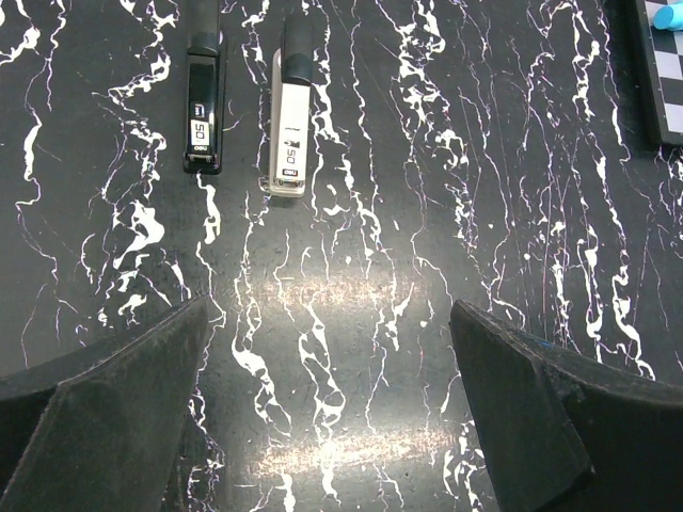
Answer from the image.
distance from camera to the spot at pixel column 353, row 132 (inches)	16.1
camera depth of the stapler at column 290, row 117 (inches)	13.7
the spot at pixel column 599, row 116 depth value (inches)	19.2
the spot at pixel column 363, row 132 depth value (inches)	16.2
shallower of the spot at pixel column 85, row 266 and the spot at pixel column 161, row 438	spot at pixel column 161, row 438
